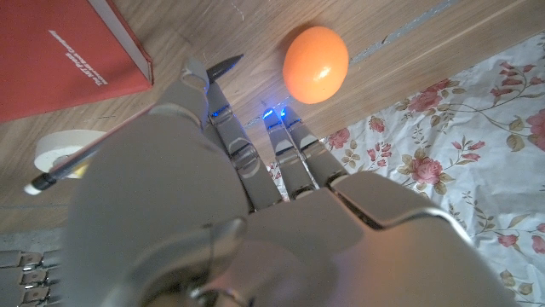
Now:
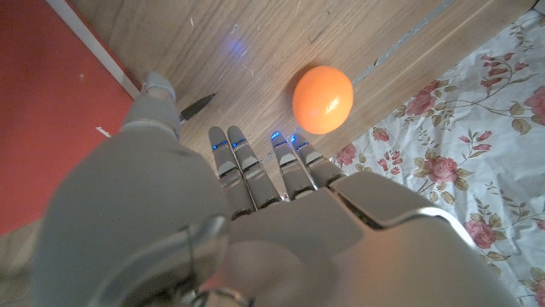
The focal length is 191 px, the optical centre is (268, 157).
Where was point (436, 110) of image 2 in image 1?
[438, 110]
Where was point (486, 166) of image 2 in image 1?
[469, 176]
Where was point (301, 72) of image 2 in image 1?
[298, 29]
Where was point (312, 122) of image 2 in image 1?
[300, 88]
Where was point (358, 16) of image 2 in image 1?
out of view
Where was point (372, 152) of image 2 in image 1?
[364, 140]
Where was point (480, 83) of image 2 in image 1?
[491, 91]
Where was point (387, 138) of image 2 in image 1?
[382, 129]
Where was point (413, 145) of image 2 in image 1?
[405, 141]
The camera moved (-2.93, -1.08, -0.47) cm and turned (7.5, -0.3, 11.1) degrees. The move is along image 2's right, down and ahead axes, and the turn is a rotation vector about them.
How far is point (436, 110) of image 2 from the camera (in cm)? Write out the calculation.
Match in image 1: (438, 110)
Lens distortion: small
With the camera's turn undone = (438, 110) rotated by (-7.5, 0.3, -11.1) degrees = (425, 105)
Disparity in x = 425 − 436 = -11 px
Pixels from centre = 425 − 268 = 157 px
Depth = (focal length × move right − pixels from centre × move ahead) ÷ disparity = (191 × (-2.93) − 157 × (-0.47)) ÷ (-11) = (-559.63 − (-73.79)) ÷ (-11) = -485.84 ÷ (-11) = 44.2 cm
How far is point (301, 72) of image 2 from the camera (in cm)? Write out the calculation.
Match in image 1: (298, 29)
Lens distortion: small, but non-square pixels can throw off triangulation
Depth by eye ≈ 24.2 cm
